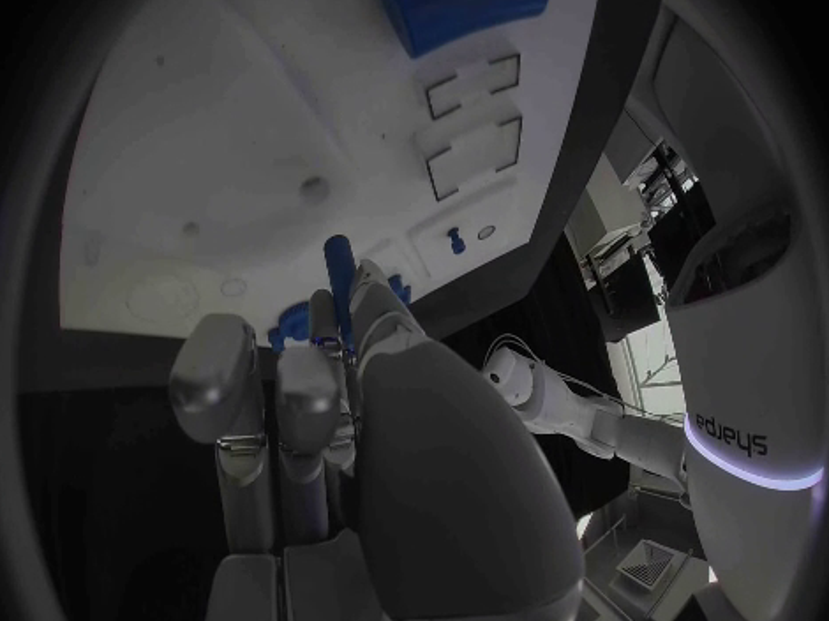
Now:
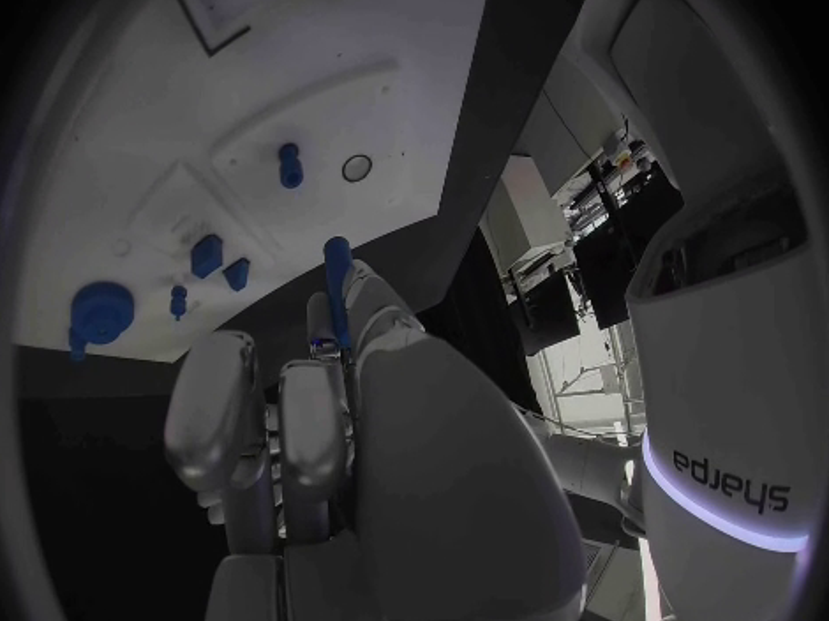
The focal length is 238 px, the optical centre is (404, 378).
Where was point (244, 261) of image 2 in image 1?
[409, 288]
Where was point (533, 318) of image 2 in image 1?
[613, 304]
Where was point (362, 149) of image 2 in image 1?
[491, 222]
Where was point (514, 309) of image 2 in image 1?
[593, 295]
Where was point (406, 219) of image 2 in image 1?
[508, 249]
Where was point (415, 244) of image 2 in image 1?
[512, 262]
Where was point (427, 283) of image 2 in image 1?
[517, 285]
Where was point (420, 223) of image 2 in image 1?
[517, 248]
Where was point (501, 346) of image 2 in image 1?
[582, 334]
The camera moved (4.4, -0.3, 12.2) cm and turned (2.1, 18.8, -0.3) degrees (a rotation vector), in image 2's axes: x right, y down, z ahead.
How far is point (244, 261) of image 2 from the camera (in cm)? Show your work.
Same point in image 1: (409, 288)
Lens distortion: too large to triangulate
Depth by eye ≈ 16.3 cm
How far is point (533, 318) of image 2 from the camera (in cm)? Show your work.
Same point in image 1: (613, 304)
Lens distortion: too large to triangulate
Depth by eye ≈ 152.5 cm
